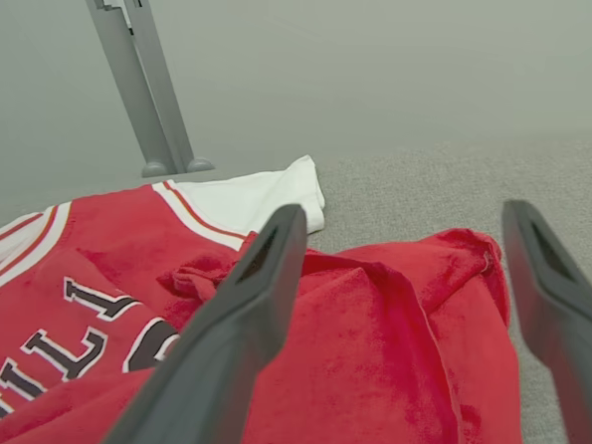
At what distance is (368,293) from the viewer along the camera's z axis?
0.23m

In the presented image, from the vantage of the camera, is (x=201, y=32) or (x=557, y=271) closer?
(x=557, y=271)

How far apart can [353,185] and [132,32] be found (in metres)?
0.46

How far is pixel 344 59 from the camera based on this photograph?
2.252 ft

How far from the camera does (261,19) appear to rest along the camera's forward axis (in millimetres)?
661

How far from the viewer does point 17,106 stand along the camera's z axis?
751mm

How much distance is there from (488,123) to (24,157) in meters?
0.71

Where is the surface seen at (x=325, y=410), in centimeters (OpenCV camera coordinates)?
(1.2, 7.1, 19.2)

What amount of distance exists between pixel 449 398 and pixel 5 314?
0.814 ft

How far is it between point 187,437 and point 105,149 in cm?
77.8

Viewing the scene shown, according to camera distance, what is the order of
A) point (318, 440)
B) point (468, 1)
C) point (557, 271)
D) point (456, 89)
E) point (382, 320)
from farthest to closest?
point (456, 89) > point (468, 1) > point (382, 320) > point (318, 440) > point (557, 271)

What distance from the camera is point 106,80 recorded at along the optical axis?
0.73 metres

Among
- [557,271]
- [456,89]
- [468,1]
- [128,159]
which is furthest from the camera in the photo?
[128,159]

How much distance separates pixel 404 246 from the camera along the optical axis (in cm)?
26.7

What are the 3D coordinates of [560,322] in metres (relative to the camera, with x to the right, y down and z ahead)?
(0.041, 0.016, 0.072)

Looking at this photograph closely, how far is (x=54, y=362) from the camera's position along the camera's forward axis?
0.26 meters

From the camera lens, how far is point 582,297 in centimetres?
7.4

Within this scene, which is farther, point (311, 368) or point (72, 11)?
point (72, 11)

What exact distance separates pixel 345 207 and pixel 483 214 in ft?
0.33

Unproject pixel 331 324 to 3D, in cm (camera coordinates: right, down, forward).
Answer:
(1.6, 4.3, 21.4)

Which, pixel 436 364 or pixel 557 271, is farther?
pixel 436 364

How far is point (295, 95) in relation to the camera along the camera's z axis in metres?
0.72

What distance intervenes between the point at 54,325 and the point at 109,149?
550 millimetres
